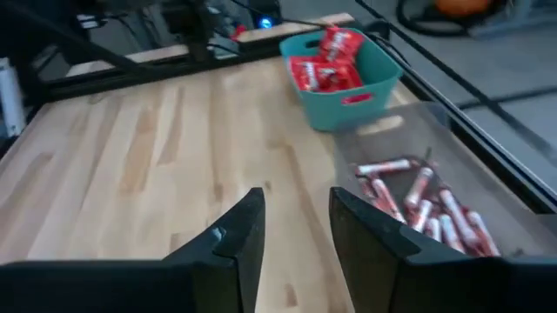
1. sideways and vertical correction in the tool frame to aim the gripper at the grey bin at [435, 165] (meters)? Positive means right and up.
[0.190, -0.081]
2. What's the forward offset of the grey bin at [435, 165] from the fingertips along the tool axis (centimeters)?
23.3
